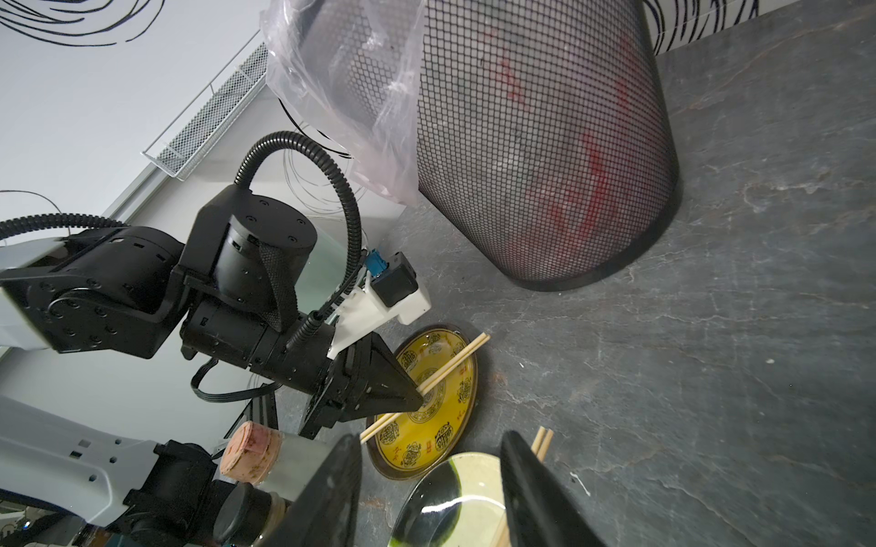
1. do i go right to grab the stick near x=442, y=373?
yes
2. do i go right to grab the packaging near x=345, y=48?
no
3. do i go right to grab the yellow patterned dish near x=412, y=445?
no
4. In the robot's wrist image, does the tool tip move up or down to aim at the packaging near x=345, y=48? Tell me briefly.
Up, toward the packaging near x=345, y=48.
5. How far forward along the gripper's axis does the yellow patterned dish near x=412, y=445 sit relative to the gripper's fingertips in mm? Roughly is fine. Tell me briefly.
133 millimetres forward.
